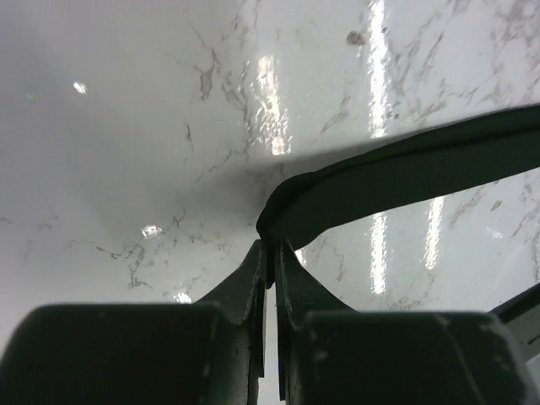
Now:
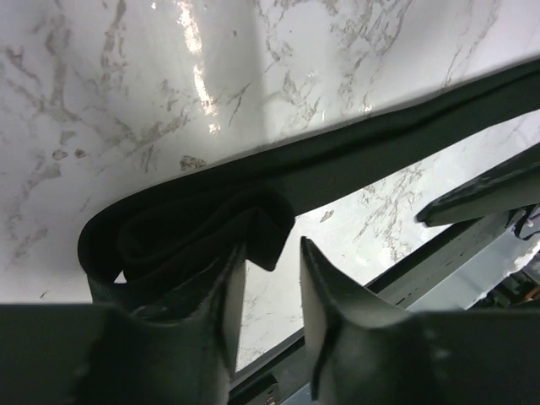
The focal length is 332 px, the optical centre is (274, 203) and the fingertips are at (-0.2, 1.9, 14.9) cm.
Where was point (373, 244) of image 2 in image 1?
[521, 250]
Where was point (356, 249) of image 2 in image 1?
[508, 251]
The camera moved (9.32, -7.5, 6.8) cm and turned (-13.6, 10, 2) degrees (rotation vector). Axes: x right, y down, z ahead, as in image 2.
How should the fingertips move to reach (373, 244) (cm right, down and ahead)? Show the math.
In image 1: (521, 250)
Lens distortion: small
With the camera's turn undone = (521, 250) rotated by (13.6, -10, -2) degrees = (440, 163)
Parallax in y = 163 - 244 = -81 px
Pixels from centre = 163 - 203 = -40 px
Depth = (focal length * move down - pixels from centre * move ahead) / parallax = (332 * (-7.5) - (-40) * 6.8) / (-81) = (-2490 - (-272)) / (-81) = -2218 / (-81) = 27.4 cm
Right of the camera = (x - centre x) * depth / focal length = (373 - 274) * 27.4 / 332 = 8.2 cm
Down from the camera = (y - centre y) * depth / focal length = (244 - 203) * 27.4 / 332 = 3.4 cm
Offset = (right, down, depth) - fingertips = (8.2, 3.4, 27.4) - (-0.2, 1.9, 14.9) = (8.4, 1.5, 12.5) cm
Would closing now pinch that exact spot? no
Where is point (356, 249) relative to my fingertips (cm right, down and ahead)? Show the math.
In image 1: (508, 251)
Lens distortion: small
With the camera's turn undone = (508, 251) rotated by (13.6, -10, -2) degrees = (429, 164)
Parallax in y = 164 - 249 = -85 px
Pixels from centre = 164 - 203 = -39 px
Depth = (focal length * move down - pixels from centre * move ahead) / parallax = (332 * (-7.5) - (-39) * 6.8) / (-85) = (-2490 - (-265.2)) / (-85) = -2224.8 / (-85) = 26.2 cm
Right of the camera = (x - centre x) * depth / focal length = (356 - 274) * 26.2 / 332 = 6.5 cm
Down from the camera = (y - centre y) * depth / focal length = (249 - 203) * 26.2 / 332 = 3.6 cm
Offset = (right, down, depth) - fingertips = (6.5, 3.6, 26.2) - (-0.2, 1.9, 14.9) = (6.7, 1.7, 11.3) cm
Would closing now pinch that exact spot? no
